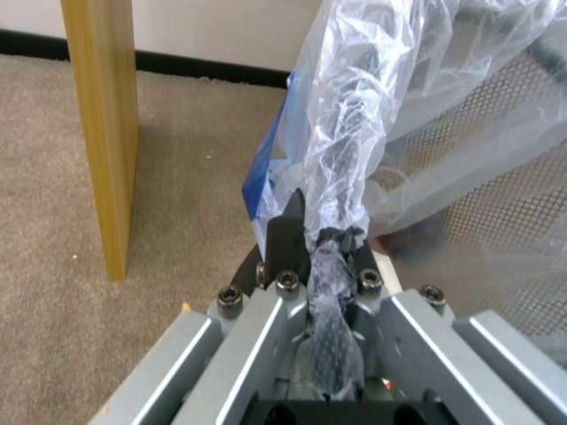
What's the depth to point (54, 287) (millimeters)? Depth: 447mm.
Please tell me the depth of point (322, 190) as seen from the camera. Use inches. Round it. I'd estimate 5in.
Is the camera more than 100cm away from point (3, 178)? no
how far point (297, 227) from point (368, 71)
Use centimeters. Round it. Around 6cm, point to point.
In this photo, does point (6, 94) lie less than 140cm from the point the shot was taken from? yes
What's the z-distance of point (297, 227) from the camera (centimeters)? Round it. The camera is 12cm from point (297, 227).
